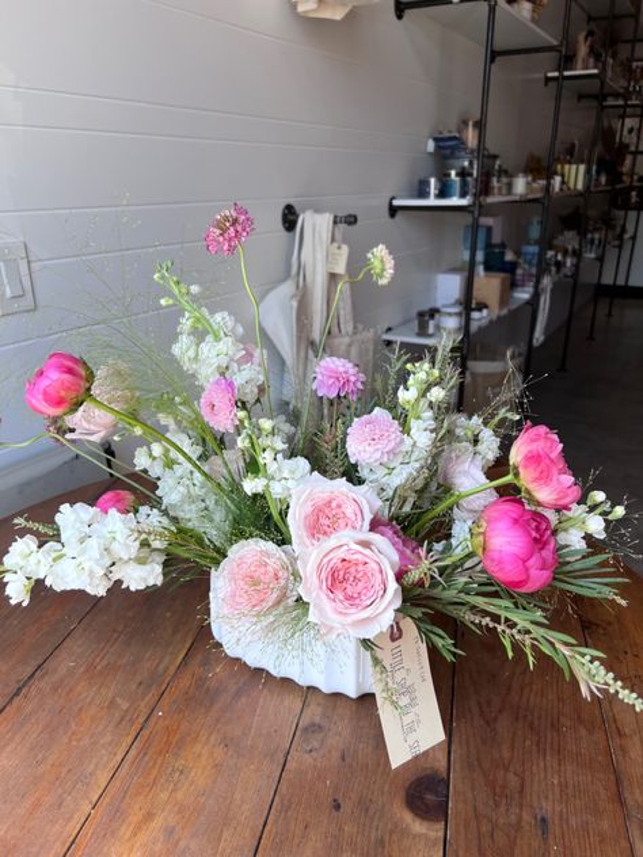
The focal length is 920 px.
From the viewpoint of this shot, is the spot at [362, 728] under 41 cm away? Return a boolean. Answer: false
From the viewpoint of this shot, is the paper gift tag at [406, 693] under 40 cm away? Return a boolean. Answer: false
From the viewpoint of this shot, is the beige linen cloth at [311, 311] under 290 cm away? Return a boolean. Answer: true
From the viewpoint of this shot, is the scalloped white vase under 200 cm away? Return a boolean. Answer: true
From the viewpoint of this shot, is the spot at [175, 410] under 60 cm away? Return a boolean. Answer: false
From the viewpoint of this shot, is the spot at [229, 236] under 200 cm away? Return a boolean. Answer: true
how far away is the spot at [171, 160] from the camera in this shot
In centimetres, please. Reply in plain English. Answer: 167.6 cm, roughly.
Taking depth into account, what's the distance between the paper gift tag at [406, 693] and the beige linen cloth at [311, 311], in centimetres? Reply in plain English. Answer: About 130.8 cm.
